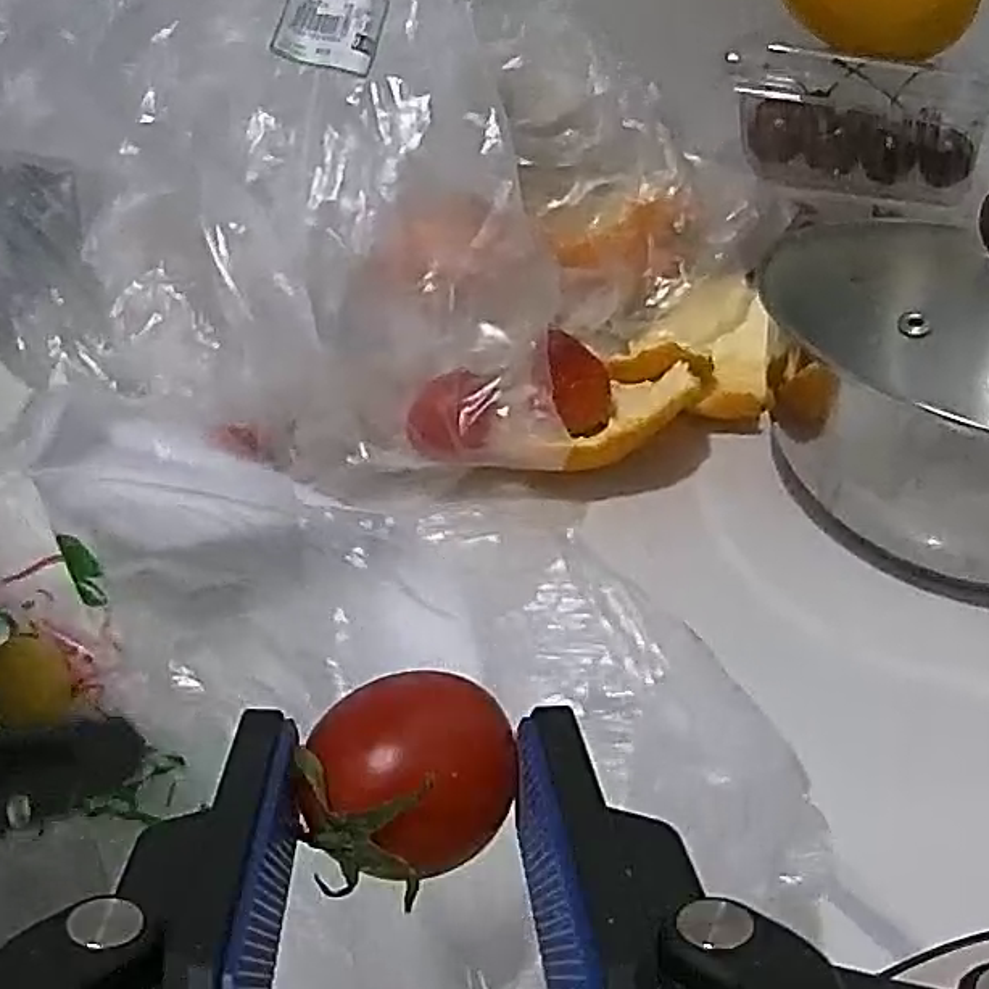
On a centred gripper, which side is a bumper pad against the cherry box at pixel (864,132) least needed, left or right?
Left
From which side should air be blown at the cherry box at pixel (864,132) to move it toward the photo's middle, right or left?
Right
